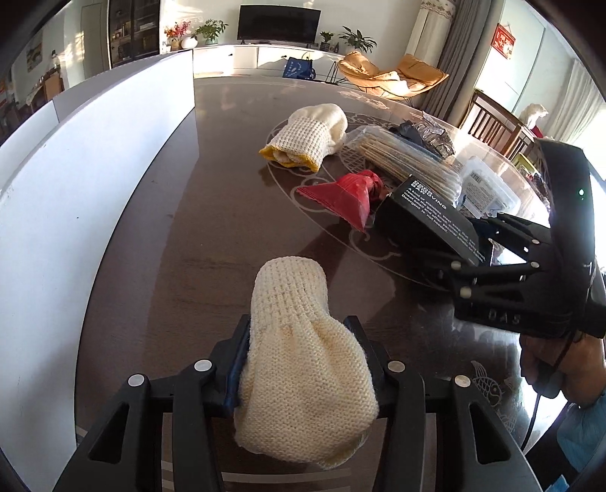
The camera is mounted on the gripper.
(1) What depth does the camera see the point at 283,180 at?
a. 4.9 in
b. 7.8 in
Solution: b. 7.8 in
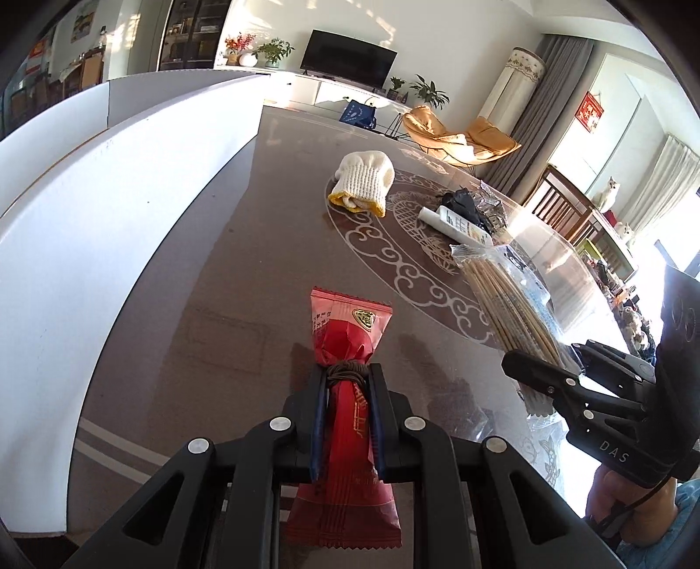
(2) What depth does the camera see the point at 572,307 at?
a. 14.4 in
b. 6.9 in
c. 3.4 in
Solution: a. 14.4 in
